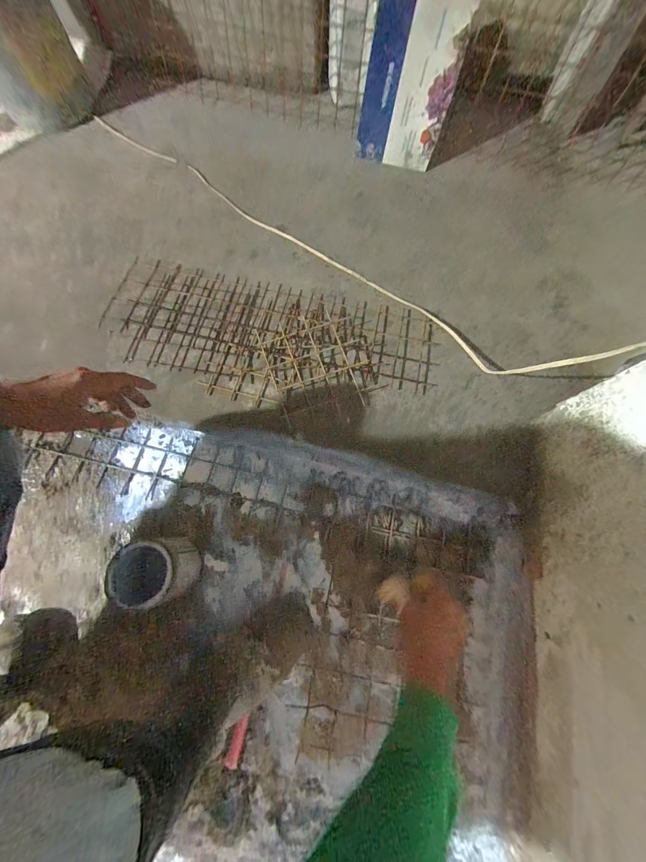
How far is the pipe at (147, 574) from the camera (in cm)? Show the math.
Edges: (105, 573), (200, 573)
Actual span ≈ 16.4 cm
Span in the image = 200 − 105 = 95 px
Focal length ≈ 300 px
Depth = focal length × actual span / span in the image = 300 × 16.4 / 95 = 51.8 cm
